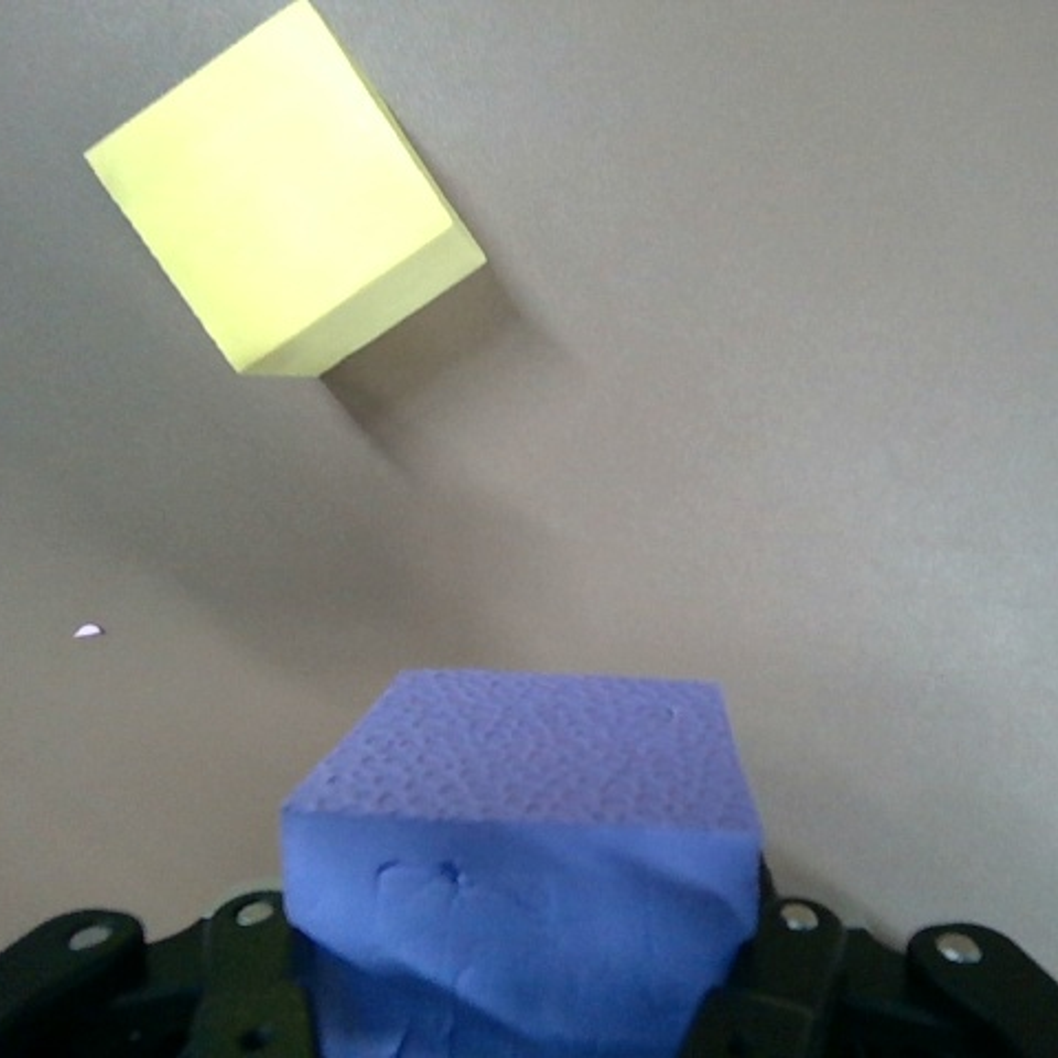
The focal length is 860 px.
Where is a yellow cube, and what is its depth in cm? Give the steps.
Pixel: (281, 188)
Opposite edges: (174, 283), (397, 125)
Size in pixels = √((397 - 174)² + (283 - 125)²) = 273 px
True size ≈ 6.2 cm
Distance from the camera = focal length · true size / size in pixels = 860 · 6.2 / 273 = 19.5 cm
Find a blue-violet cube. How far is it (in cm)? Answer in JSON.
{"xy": [521, 860], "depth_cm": 10.1}
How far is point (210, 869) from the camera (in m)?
0.287
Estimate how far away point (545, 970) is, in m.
0.103
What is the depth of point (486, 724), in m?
0.132
